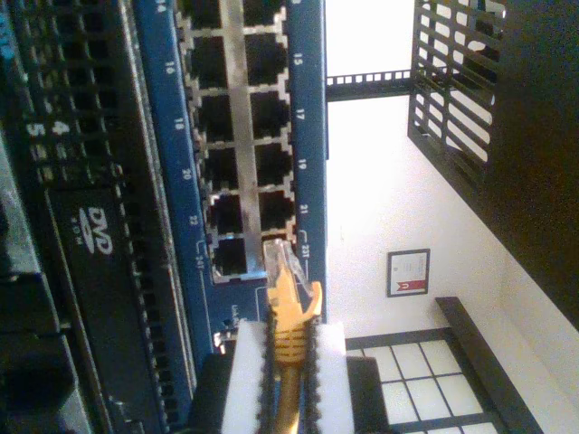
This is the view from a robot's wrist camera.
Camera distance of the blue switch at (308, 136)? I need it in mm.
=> Looks like 145 millimeters.
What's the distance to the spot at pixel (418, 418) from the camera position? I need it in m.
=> 3.477 meters.
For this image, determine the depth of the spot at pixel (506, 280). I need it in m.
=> Looks like 4.038 meters.
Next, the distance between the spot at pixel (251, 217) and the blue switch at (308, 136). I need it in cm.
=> 2.8 centimeters or so.
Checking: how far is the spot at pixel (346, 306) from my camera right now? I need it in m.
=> Roughly 3.805 meters from the viewpoint.
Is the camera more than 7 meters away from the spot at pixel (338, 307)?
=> No.
